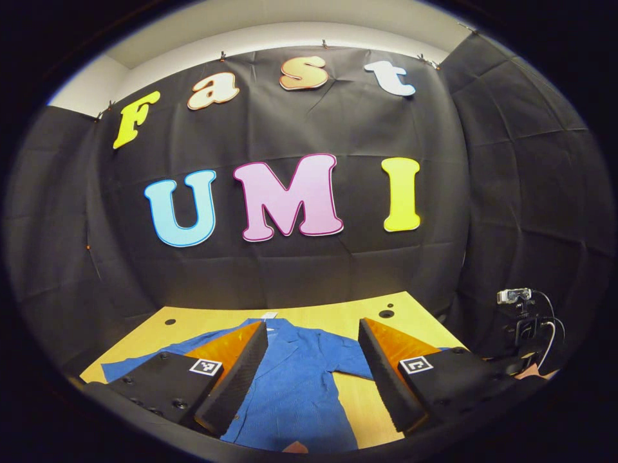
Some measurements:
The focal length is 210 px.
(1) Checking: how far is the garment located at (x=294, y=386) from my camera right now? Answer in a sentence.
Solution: The distance from the camera to the garment located at (x=294, y=386) is 32.6 cm.
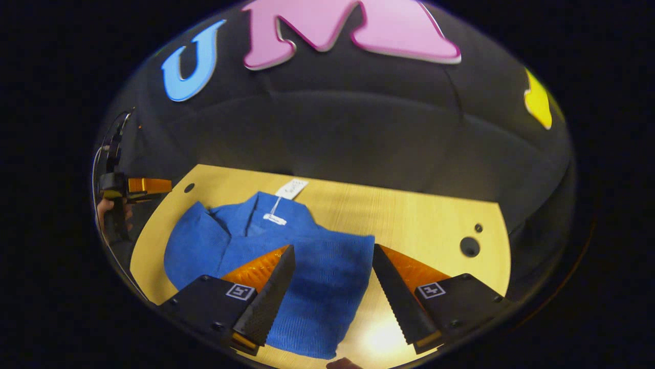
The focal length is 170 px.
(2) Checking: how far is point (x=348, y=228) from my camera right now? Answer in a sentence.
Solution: The distance from the camera to point (x=348, y=228) is 30.6 cm.
